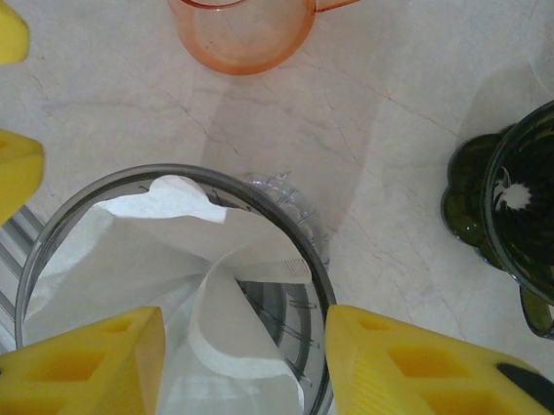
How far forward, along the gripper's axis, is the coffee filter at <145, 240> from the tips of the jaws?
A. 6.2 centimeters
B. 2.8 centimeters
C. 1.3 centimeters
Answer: B. 2.8 centimeters
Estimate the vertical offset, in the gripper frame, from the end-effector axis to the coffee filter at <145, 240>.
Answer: up 0.5 centimeters
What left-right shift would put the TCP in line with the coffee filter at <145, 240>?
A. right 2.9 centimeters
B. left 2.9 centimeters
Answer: B. left 2.9 centimeters
